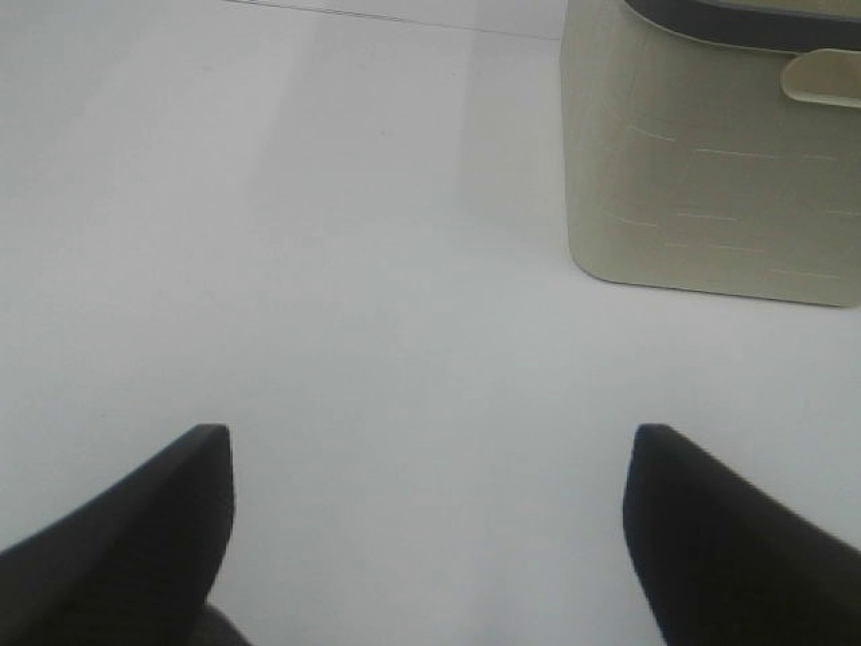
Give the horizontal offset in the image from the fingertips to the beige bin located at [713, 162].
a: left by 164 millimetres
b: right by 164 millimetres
b

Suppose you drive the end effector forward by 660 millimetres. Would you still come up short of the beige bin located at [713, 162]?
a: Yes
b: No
b

